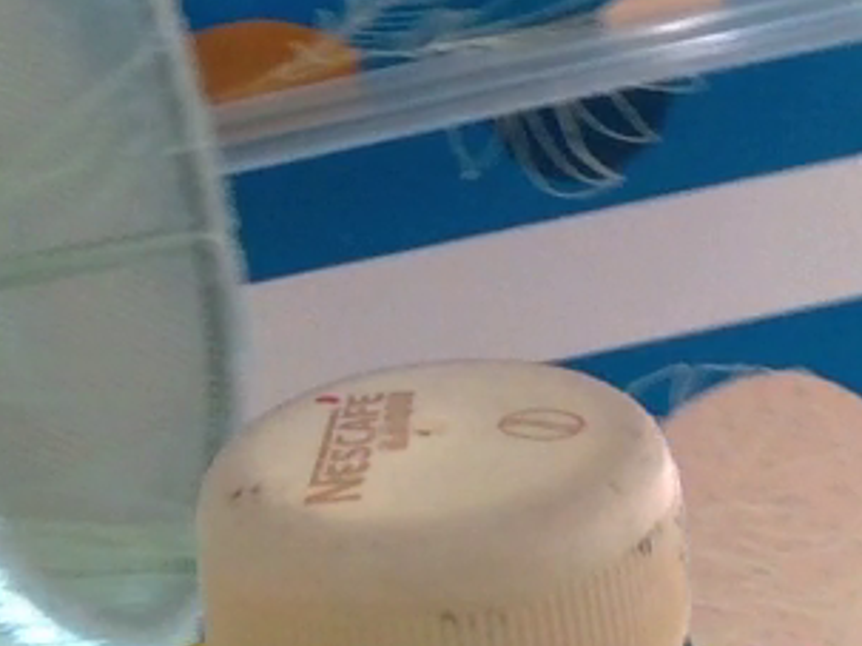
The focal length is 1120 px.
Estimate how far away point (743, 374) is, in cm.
84.1
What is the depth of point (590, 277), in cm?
87.0
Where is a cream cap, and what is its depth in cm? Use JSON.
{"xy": [448, 599], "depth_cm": 6.0}
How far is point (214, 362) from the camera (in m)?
0.35
